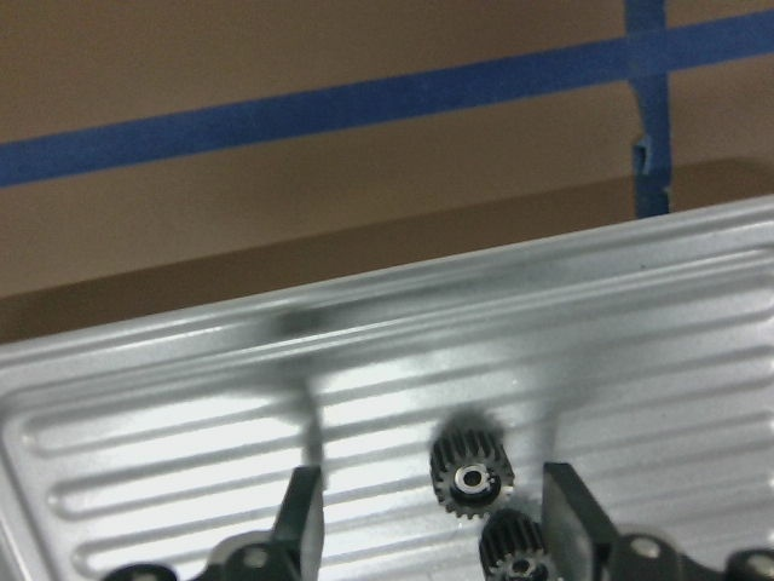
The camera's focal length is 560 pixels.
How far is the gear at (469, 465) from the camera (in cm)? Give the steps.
True size: about 2.2 cm
Endpoints: (461, 429), (481, 514)
Apparent size = sqrt((481 - 461)^2 + (514 - 429)^2) = 87 px
Distance = focal length * true size / apparent size = 560 * 2.2 / 87 = 14.2 cm
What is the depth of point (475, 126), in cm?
13.7
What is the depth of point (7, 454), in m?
0.149
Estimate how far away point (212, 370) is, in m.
0.147
